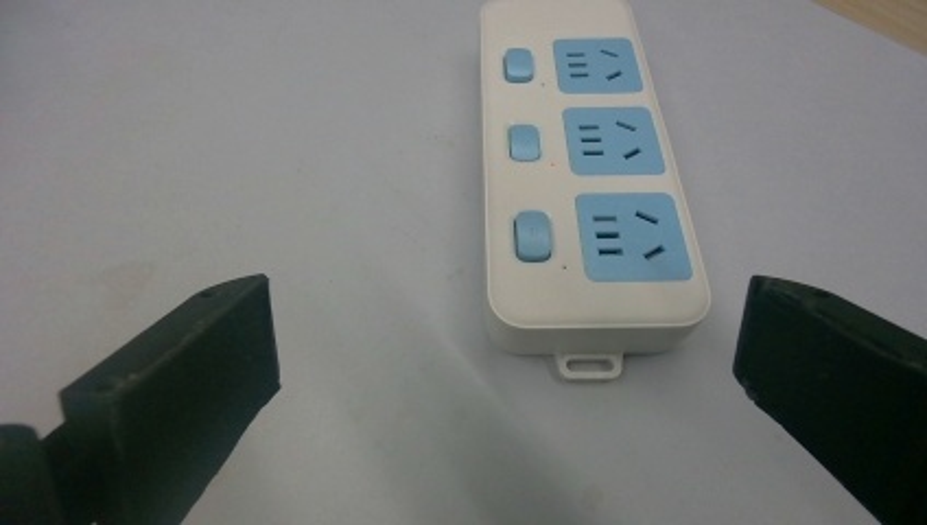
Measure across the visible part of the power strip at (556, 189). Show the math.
Physical size ≈ 6.9 cm
Edge pixels: (485, 191), (682, 188)
Size in the image = √((682 − 485)² + (191 − 188)²) = 197 px
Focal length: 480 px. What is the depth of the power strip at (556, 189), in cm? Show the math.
Distance from the camera = focal length × physical size / size in the image = 480 × 6.9 / 197 = 16.8 cm
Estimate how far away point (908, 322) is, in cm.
17.0
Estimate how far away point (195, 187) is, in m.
0.211
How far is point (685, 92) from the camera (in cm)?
22.9
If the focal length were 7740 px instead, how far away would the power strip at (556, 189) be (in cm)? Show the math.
Distance from the camera = focal length × physical size / size in the image = 7740 × 6.9 / 197 = 271.1 cm
